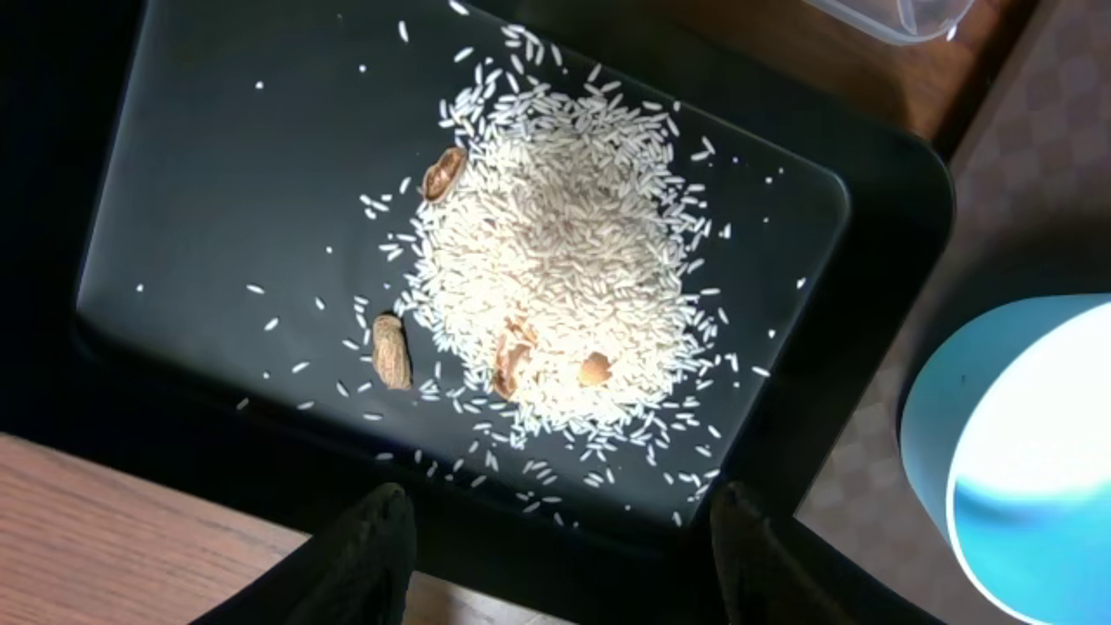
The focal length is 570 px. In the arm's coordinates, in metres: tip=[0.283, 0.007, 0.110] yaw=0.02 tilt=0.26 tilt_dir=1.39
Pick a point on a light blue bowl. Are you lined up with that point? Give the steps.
Light blue bowl: at (1004, 436)
Going straight down, the gripper lands at: (541, 345)
Error right in the picture: about 0.184 m
Error up in the picture: about -0.039 m
Picture right, in the arm's axes = (cos(yaw), sin(yaw)) = (cos(0.02), sin(0.02)) = (1.000, 0.020)
Picture up, in the arm's axes = (-sin(yaw), cos(yaw)) = (-0.020, 1.000)
Move = error right * picture right + error up * picture up = 0.184 * (1.000, 0.020) + (-0.039) * (-0.020, 1.000) = (0.185, -0.035) m
Goal = tip + move = (0.283, 0.007) + (0.185, -0.035) = (0.468, -0.028) m
Distance to move = sqrt(0.185^2 + (-0.035)^2) = 0.188 m
Lined up (within 0.02 m)? 0.188 >= 0.02, so no
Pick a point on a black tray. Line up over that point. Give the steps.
Black tray: at (256, 459)
Going straight down, the gripper lands at: (541, 345)
Error right in the picture: about -0.102 m
Error up in the picture: about -0.039 m
Picture right, in the arm's axes = (cos(yaw), sin(yaw)) = (cos(0.02), sin(0.02)) = (1.000, 0.020)
Picture up, in the arm's axes = (-sin(yaw), cos(yaw)) = (-0.020, 1.000)
Move = error right * picture right + error up * picture up = -0.102 * (1.000, 0.020) + (-0.039) * (-0.020, 1.000) = (-0.101, -0.041) m
Goal = tip + move = (0.283, 0.007) + (-0.101, -0.041) = (0.182, -0.034) m
Distance to move = sqrt((-0.101)^2 + (-0.041)^2) = 0.109 m
Lined up already (within 0.02 m)? 0.109 >= 0.02, so no
